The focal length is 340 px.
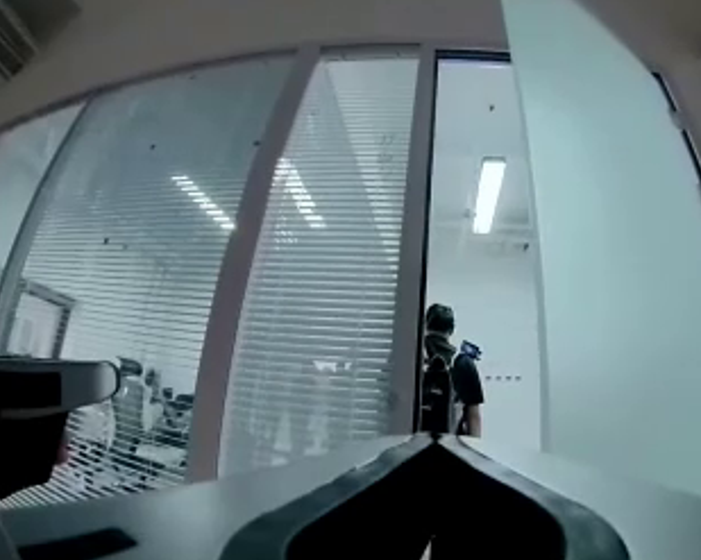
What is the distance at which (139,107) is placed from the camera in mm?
1304

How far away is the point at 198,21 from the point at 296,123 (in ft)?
3.521

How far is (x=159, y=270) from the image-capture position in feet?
3.172

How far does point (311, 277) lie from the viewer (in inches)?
33.79

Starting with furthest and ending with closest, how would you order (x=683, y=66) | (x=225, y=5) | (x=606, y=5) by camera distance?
(x=225, y=5) → (x=606, y=5) → (x=683, y=66)

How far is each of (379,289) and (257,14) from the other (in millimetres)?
1439

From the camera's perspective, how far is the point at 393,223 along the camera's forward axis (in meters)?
0.852

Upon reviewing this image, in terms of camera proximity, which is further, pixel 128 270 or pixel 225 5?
pixel 225 5

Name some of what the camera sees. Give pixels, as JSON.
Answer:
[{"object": "person", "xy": [443, 348]}, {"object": "glass door", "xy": [615, 248]}]

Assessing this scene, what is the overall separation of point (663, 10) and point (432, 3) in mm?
1181

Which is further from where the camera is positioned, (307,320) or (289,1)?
(289,1)

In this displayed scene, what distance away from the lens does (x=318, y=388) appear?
0.769 metres

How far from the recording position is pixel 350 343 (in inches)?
30.83

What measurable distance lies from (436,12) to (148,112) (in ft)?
3.982

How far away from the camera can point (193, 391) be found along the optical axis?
2.710 feet

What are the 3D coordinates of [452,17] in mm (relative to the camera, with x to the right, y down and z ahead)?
(343, -1034, 1085)

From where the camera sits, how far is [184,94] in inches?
49.24

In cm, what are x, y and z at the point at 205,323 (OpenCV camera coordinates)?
(-36.7, 10.8, 87.3)
